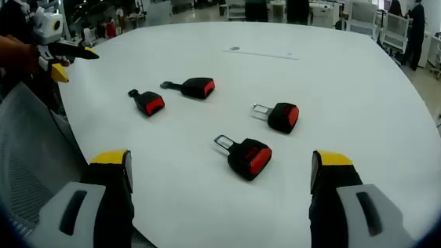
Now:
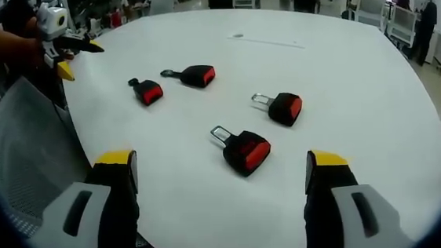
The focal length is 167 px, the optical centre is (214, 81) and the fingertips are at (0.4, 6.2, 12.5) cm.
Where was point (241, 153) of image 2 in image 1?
[245, 158]
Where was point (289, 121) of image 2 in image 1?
[288, 128]
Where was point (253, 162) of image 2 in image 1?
[256, 167]
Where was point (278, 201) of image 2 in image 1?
[281, 203]
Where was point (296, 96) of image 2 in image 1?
[293, 105]
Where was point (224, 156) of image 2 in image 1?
[229, 163]
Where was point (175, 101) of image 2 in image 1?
[176, 112]
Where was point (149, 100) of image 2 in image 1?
[151, 111]
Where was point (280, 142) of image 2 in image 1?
[280, 148]
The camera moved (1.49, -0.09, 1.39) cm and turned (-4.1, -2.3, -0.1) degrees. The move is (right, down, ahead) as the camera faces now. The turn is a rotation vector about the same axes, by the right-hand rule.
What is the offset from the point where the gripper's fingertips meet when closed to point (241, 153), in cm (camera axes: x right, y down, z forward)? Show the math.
Same point in image 1: (245, 158)
Lens distortion: small
Without the rotation = (245, 158) rotated by (4.1, 2.3, 0.1) degrees = (251, 145)
Parallax in x = 251 − 241 = 10 px
Pixels from centre = 251 − 214 = 37 px
Depth = (focal length × move right − pixels from centre × move ahead) ÷ parallax = (167 × 1.49 − 37 × 1.39) ÷ 10 = (248.83 − 51.43) ÷ 10 = 197.4 ÷ 10 = 19.7 cm
Right of the camera ≈ 3.4 cm
Down from the camera ≈ 9.2 cm
Offset = (right, down, depth) − fingertips = (3.4, 9.2, 19.7) − (0.4, 6.2, 12.5) = (3.0, 3.0, 7.2) cm
Between the fingers? no
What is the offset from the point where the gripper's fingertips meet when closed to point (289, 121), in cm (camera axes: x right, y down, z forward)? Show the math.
Same point in image 1: (288, 128)
Lens distortion: too large to triangulate
Depth by eye ≈ 24.4 cm
Right of the camera ≈ 12.1 cm
Down from the camera ≈ 6.4 cm
Offset = (right, down, depth) − fingertips = (12.1, 6.4, 24.4) − (0.4, 6.2, 12.5) = (11.7, 0.2, 11.9) cm
Between the fingers? no
